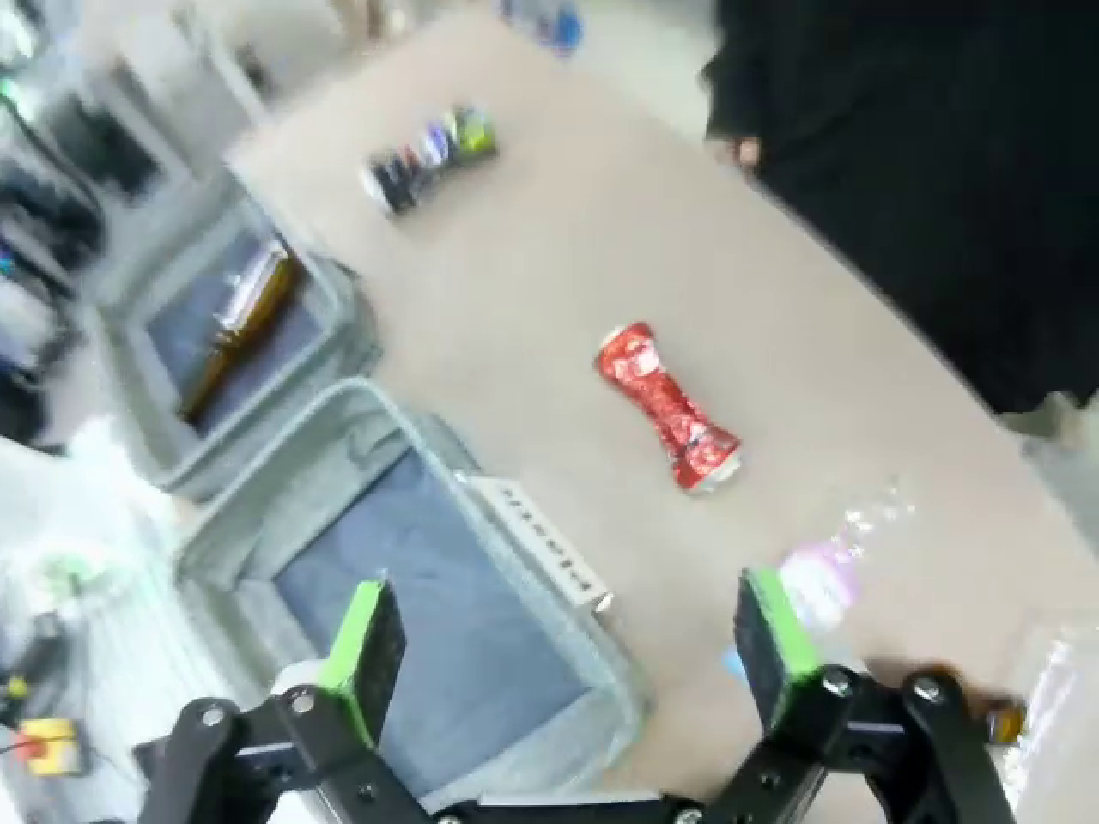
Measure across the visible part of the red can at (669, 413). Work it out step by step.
True span ≈ 12.8 cm
Edge pixels: (608, 337), (724, 482)
Span in the image = √((724 − 608)² + (482 − 337)²) = 186 px
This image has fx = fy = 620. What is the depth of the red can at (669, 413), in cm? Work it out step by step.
Distance = focal length × true span ÷ span in the image = 620 × 12.8 ÷ 186 = 42.7 cm
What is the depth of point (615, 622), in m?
0.42
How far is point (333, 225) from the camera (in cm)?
57.8
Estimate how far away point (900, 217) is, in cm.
43.2
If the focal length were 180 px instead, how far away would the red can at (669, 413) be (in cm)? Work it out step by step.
Distance = focal length × true span ÷ span in the image = 180 × 12.8 ÷ 186 = 12.4 cm
